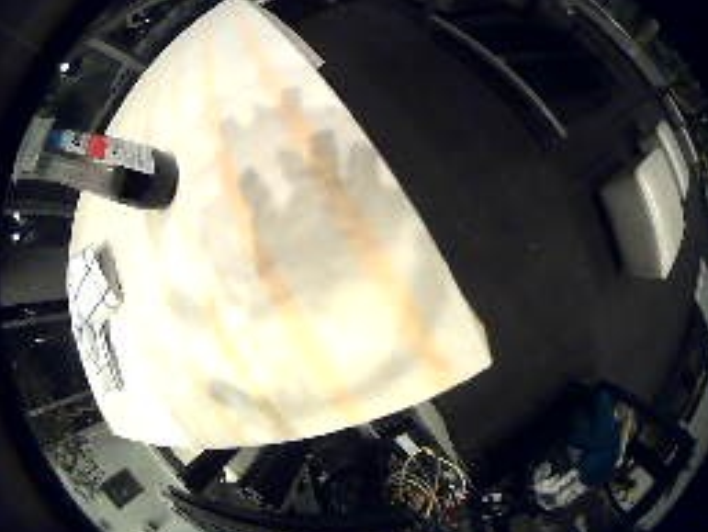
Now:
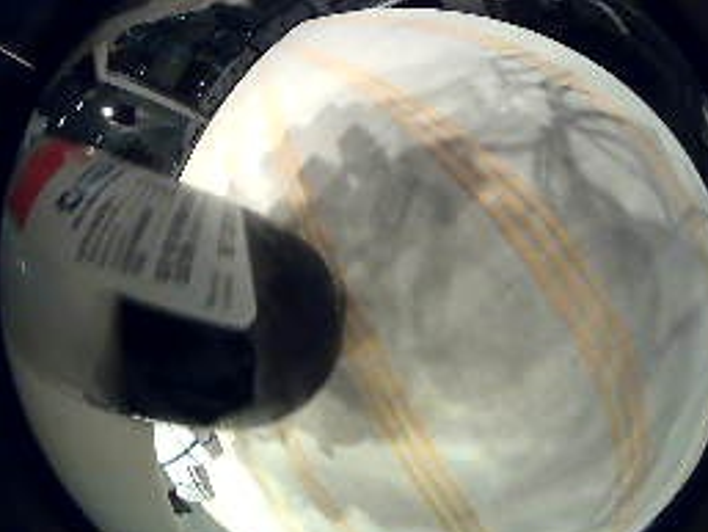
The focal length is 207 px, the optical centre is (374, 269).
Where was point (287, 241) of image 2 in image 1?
[161, 152]
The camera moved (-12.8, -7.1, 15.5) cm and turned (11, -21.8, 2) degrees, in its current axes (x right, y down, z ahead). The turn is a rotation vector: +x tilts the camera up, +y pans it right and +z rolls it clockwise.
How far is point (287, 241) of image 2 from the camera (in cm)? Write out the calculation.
Match in image 1: (161, 152)
Lens distortion: too large to triangulate
Depth ≈ 6.8 cm
